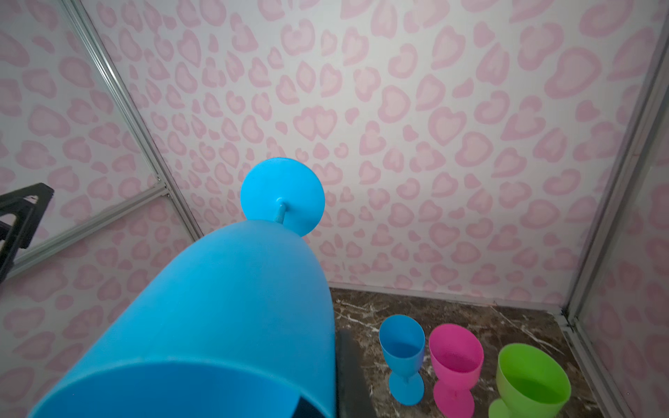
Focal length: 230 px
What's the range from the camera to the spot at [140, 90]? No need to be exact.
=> 70 cm
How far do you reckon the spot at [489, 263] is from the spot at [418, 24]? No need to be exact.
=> 55 cm
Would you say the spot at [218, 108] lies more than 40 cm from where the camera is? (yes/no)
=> yes
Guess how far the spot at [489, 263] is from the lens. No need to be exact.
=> 61 cm
